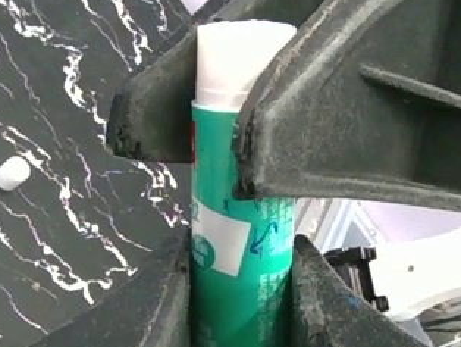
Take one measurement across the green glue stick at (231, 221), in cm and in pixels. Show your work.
Actual size ≈ 1.8 cm
Opposite edges: (191, 221), (292, 221)
Size in pixels = 292 - 191 = 101 px
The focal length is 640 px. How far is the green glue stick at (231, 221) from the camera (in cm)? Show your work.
Distance from the camera = focal length · actual size / size in pixels = 640 · 1.8 / 101 = 11.4 cm
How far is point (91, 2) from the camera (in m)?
0.668
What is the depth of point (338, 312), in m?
0.094
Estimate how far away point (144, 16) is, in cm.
72.3
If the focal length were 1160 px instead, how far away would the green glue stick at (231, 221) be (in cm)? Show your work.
Distance from the camera = focal length · actual size / size in pixels = 1160 · 1.8 / 101 = 20.7 cm
